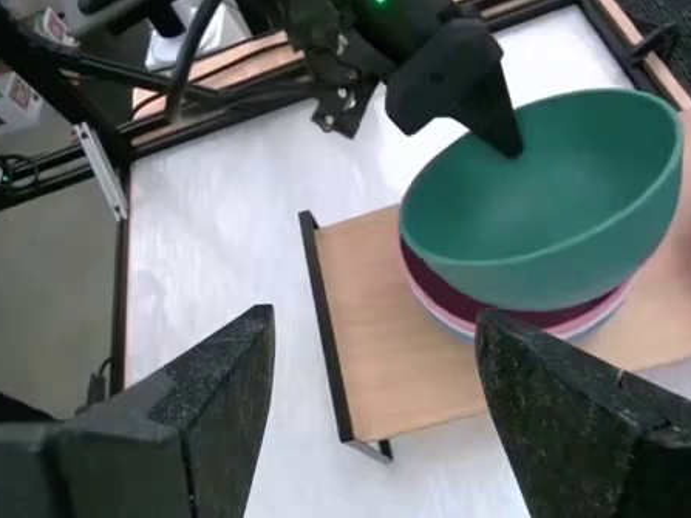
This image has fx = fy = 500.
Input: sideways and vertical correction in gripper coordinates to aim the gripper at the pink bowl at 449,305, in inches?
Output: It's 2.7in to the right and 4.1in down.
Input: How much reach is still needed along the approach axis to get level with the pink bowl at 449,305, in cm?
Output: 21.2cm along the approach axis.
